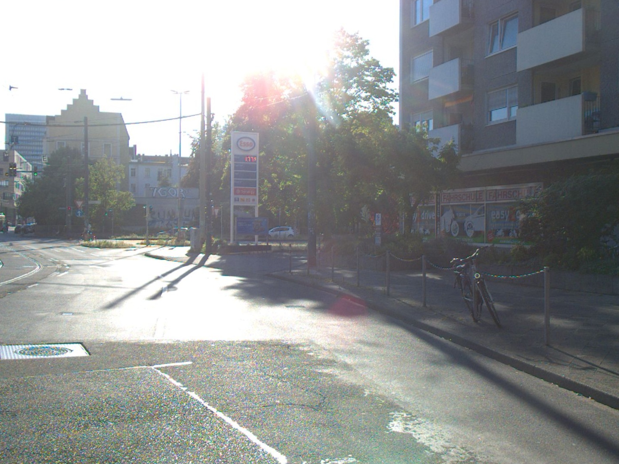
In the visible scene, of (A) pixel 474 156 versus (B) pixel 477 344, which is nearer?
(B) pixel 477 344

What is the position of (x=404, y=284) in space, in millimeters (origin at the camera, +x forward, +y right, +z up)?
(18669, 2487, -1320)

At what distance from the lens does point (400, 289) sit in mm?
17377

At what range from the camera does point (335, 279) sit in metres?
20.7

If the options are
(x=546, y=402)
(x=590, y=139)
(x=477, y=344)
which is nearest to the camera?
(x=546, y=402)

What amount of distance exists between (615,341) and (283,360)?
4424 mm

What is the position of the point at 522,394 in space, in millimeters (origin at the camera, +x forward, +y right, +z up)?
(6823, 2038, -1489)

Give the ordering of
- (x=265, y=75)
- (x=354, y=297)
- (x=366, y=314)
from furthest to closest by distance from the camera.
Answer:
(x=265, y=75), (x=354, y=297), (x=366, y=314)

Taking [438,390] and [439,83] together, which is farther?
[439,83]

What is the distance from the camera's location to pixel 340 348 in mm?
9094

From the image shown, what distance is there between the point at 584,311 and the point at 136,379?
8.37 meters

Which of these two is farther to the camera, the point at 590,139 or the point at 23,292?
the point at 590,139

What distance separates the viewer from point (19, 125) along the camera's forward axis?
3679 cm

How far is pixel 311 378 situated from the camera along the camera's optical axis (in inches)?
292

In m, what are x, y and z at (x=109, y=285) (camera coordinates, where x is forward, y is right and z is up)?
(18.59, -5.19, -1.33)

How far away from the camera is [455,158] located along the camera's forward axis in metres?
27.9

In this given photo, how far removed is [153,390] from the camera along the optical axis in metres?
6.77

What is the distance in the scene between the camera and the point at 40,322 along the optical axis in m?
11.2

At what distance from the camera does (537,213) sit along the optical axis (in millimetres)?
17533

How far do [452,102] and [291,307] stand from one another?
2109cm

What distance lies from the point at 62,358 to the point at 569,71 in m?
23.0

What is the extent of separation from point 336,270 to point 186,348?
15837 millimetres

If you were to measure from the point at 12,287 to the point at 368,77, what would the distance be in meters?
41.8
